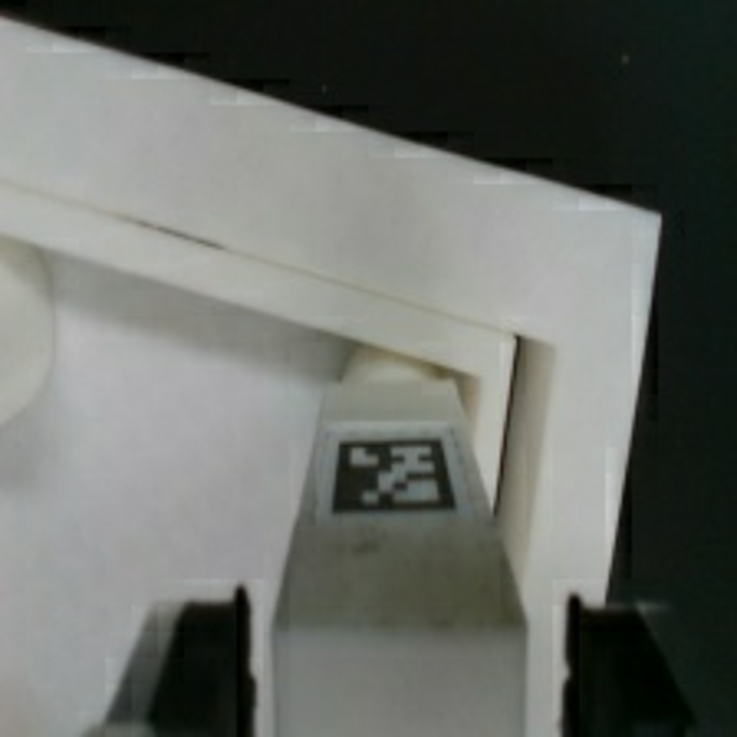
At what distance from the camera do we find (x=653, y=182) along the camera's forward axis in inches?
5.53

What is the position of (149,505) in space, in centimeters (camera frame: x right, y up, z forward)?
(-6.6, -2.3, 15.2)

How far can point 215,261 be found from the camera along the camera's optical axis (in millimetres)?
117

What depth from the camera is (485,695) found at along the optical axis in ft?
0.223

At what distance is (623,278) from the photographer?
11.6 cm

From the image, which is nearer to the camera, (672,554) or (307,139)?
(307,139)

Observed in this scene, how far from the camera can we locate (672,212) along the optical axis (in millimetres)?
141

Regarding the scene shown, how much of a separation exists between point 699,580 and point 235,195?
0.473 feet

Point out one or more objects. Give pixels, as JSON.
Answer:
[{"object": "leg", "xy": [396, 495]}]

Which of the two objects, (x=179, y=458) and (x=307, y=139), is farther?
(x=179, y=458)

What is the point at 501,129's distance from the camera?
140 mm

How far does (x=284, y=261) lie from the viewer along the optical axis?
0.117 metres

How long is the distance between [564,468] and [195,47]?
4.41 inches

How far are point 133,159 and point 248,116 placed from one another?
26mm

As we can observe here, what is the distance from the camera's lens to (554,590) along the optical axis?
0.126m

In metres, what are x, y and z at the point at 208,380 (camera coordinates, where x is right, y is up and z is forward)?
(-0.046, -0.003, 0.147)

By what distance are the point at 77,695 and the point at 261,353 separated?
0.087 metres

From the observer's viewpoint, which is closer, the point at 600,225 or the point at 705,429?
the point at 600,225
